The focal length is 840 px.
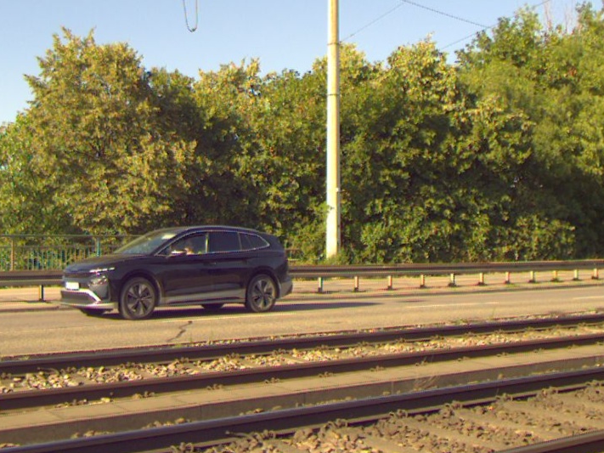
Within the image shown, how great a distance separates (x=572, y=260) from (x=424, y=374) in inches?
1154

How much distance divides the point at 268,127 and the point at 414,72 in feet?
29.4

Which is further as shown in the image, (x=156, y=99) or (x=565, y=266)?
(x=565, y=266)

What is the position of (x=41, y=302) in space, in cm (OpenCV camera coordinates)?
(-501, 142, 1554)

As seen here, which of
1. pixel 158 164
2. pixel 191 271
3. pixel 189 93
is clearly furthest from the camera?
pixel 189 93

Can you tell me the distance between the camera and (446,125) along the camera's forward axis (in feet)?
106

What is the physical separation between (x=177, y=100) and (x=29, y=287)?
11.8m

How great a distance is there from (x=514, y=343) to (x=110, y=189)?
18416mm

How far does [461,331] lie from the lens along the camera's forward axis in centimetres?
1127

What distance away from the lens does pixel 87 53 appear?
83.7 ft

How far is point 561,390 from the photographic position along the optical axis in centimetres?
737

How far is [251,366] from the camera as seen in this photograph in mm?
7581

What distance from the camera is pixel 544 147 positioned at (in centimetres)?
3594

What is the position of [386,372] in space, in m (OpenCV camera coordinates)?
(0.69, 1.21, 7.43)

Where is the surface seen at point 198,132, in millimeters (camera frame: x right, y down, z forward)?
(-3666, -3183, 29009)

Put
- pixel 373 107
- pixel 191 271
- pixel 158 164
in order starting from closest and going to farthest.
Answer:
pixel 191 271
pixel 158 164
pixel 373 107

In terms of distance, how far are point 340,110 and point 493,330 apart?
20554mm

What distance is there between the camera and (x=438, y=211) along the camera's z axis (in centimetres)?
3218

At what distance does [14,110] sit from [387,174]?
1358 cm

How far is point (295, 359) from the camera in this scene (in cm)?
805

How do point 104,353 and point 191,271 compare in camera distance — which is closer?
point 104,353

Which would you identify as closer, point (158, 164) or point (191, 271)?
point (191, 271)

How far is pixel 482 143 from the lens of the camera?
33873 mm
